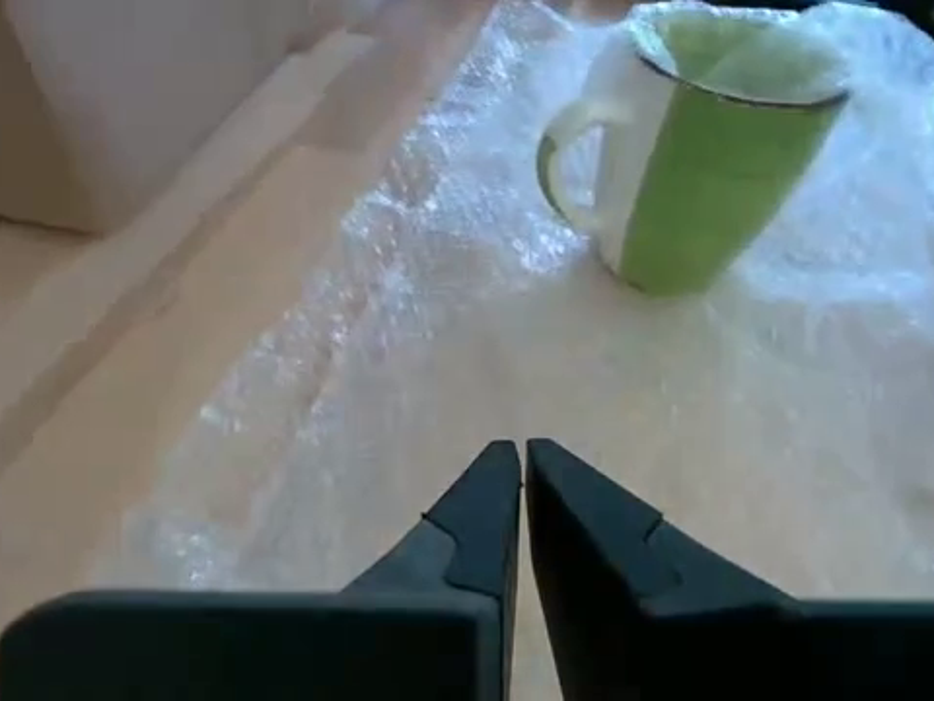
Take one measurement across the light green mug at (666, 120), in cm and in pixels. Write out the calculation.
Actual span ≈ 9.6 cm
Edges: (592, 67), (780, 202)
Span in pixels = √((780 - 592)² + (202 - 67)²) = 231 px
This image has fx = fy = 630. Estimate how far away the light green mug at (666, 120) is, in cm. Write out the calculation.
Distance from the camera = focal length × actual span / span in pixels = 630 × 9.6 / 231 = 26.2 cm
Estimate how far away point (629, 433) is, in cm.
24.7
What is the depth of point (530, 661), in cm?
19.0
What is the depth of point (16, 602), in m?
0.188
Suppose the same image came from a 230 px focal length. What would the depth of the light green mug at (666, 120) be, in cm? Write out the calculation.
Distance from the camera = focal length × actual span / span in pixels = 230 × 9.6 / 231 = 9.6 cm
